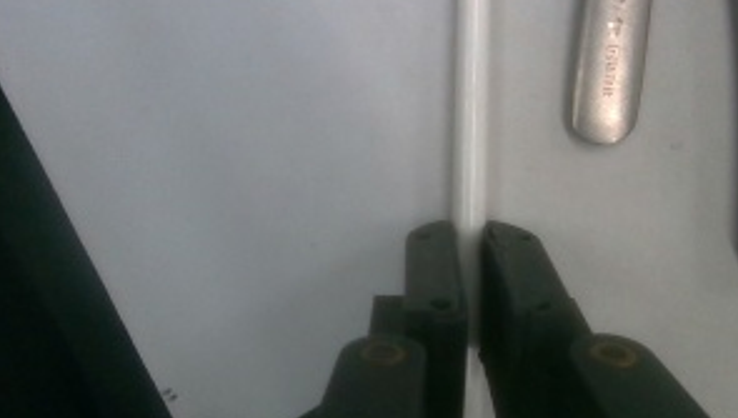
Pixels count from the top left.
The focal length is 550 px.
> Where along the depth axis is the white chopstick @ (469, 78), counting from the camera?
About 4.1 inches.
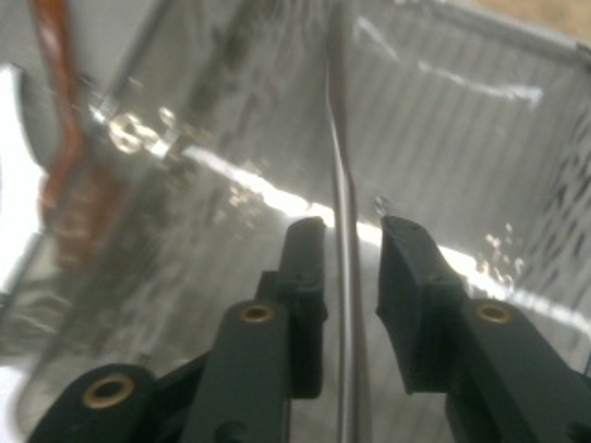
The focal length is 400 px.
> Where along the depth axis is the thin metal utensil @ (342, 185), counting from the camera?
About 8.1 inches.
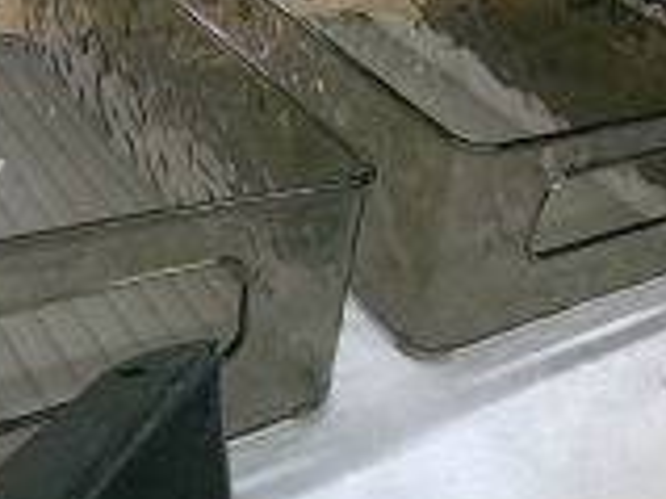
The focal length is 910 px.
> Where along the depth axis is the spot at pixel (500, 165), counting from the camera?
About 9.8 inches.
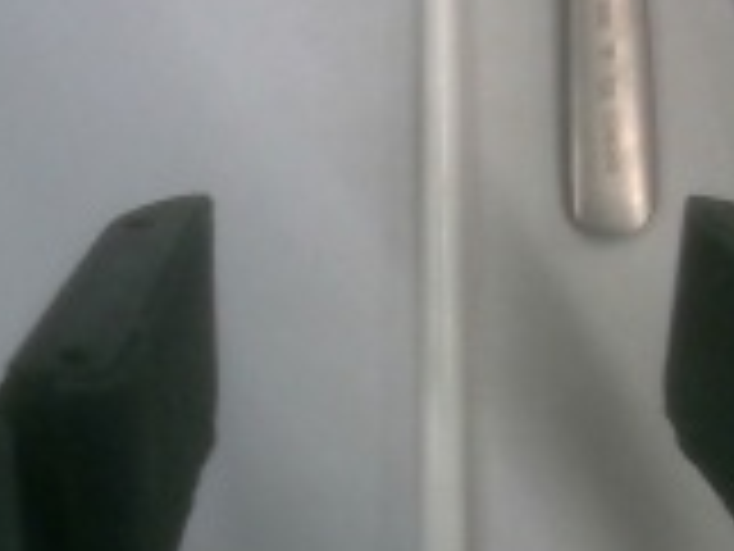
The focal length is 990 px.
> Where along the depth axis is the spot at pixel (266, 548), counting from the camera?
About 6.0 inches.
